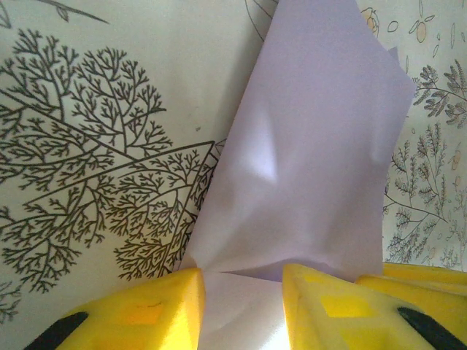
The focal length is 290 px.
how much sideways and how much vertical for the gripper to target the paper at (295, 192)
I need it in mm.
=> right by 21, then up by 18
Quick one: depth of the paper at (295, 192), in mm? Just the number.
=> 109
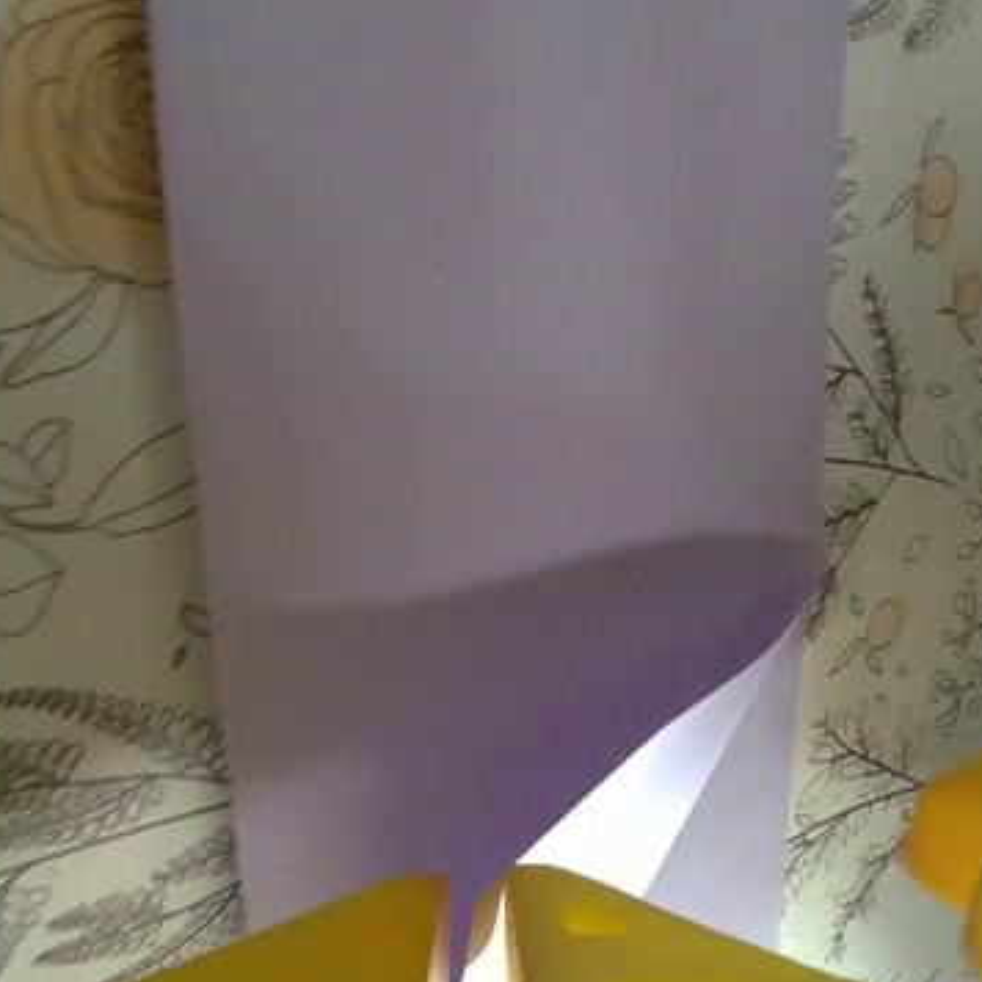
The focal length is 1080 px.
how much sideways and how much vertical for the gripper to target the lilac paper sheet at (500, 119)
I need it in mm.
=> right by 2, then up by 61
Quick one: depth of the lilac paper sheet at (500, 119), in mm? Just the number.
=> 115
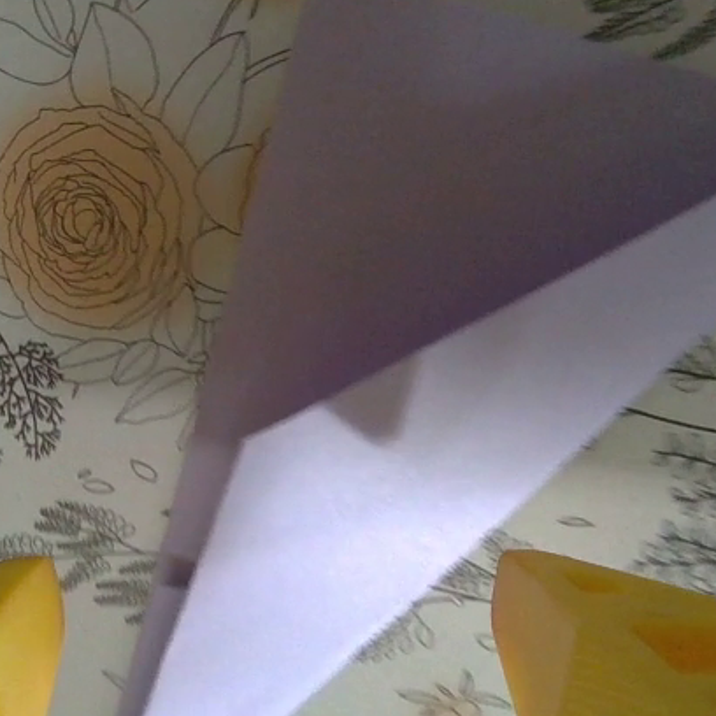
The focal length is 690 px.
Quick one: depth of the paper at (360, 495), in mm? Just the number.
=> 113
